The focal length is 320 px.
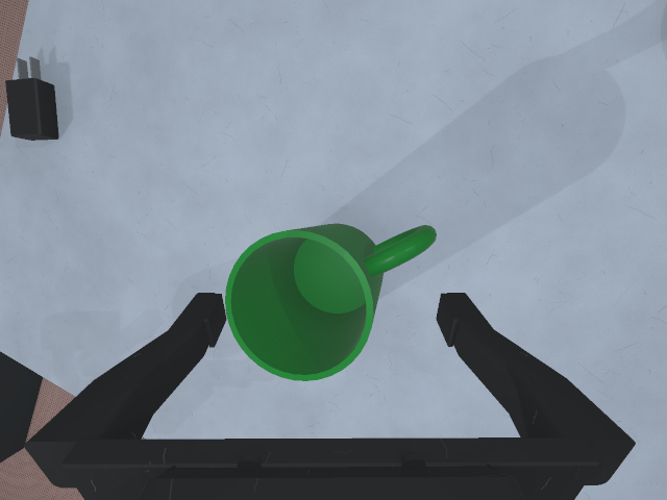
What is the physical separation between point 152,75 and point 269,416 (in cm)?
28.4

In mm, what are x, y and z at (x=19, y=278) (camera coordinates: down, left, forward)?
(26, 291, 296)

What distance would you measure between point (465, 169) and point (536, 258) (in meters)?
0.07

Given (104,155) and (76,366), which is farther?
(76,366)

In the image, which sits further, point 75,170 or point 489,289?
point 75,170

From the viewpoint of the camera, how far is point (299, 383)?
252mm

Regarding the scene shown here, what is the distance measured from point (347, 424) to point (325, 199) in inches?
6.81

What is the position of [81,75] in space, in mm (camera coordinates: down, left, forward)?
(-141, 204, 260)

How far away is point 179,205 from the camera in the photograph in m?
0.26

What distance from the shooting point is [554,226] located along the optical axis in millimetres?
204

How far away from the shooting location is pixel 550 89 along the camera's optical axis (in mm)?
196

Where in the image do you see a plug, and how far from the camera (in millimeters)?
(31, 104), 253 millimeters

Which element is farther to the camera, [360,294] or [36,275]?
[36,275]

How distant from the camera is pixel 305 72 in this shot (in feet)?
0.74

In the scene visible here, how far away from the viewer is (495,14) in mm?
198

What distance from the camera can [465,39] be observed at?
0.664 feet

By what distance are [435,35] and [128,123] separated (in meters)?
0.24

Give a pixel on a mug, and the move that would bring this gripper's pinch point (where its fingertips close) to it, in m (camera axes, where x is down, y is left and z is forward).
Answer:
(313,296), offset (0.011, 0.014, 0.107)

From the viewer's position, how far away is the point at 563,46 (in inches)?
7.59
